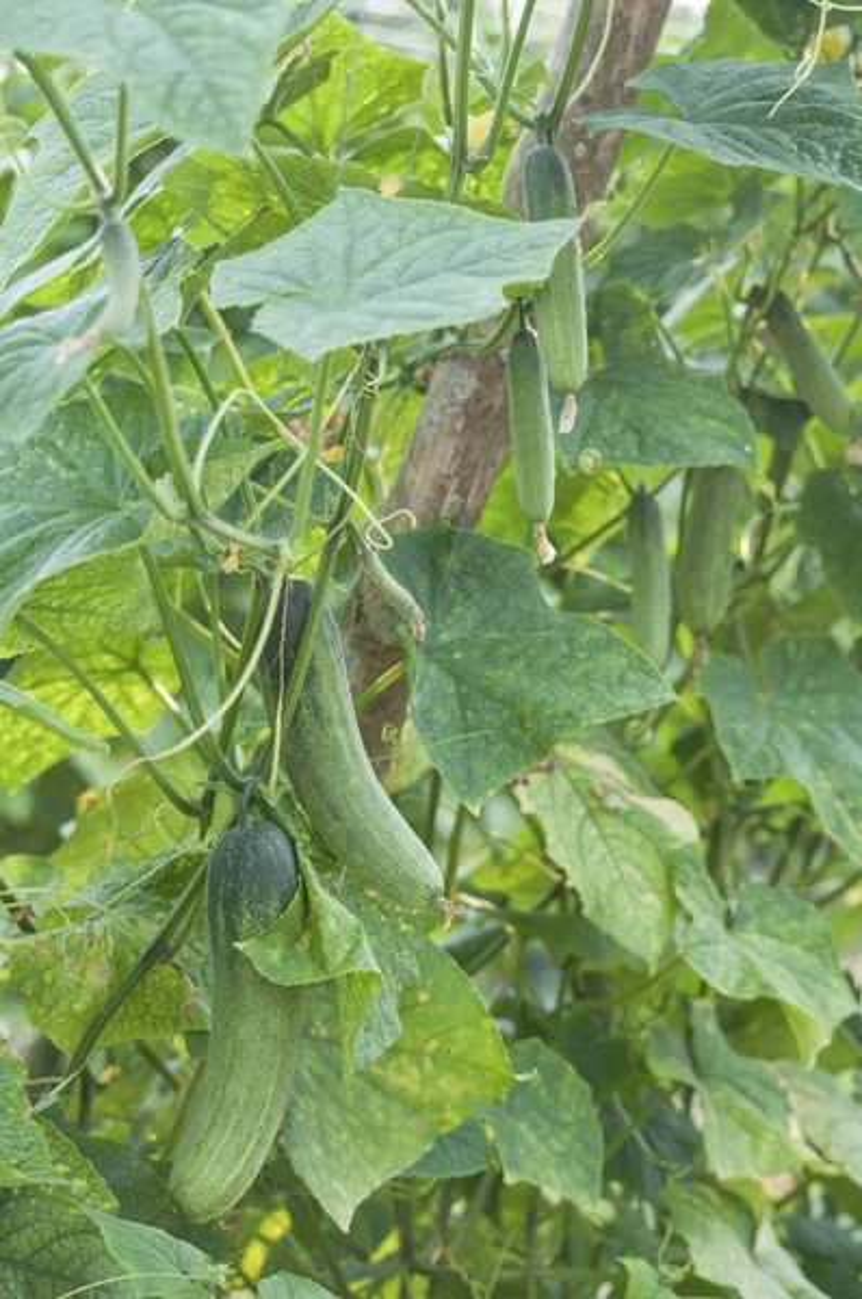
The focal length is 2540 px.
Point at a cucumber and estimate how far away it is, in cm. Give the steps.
Location: (239, 1029)
Endpoints: (221, 1215), (260, 821)
Size in pixels = √((260 - 221)² + (1215 - 821)²) = 396 px
True size ≈ 17.4 cm
Depth = focal length × true size / size in pixels = 2540 × 17.4 / 396 = 111.6 cm
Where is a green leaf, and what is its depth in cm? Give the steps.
Location: (386, 271)
Endpoints: (213, 293), (568, 237)
Size in pixels = √((568 - 213)² + (293 - 237)²) = 359 px
True size ≈ 14.2 cm
Depth = focal length × true size / size in pixels = 2540 × 14.2 / 359 = 100.5 cm
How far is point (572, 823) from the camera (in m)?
1.520
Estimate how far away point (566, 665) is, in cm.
134.3
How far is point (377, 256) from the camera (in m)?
1.031
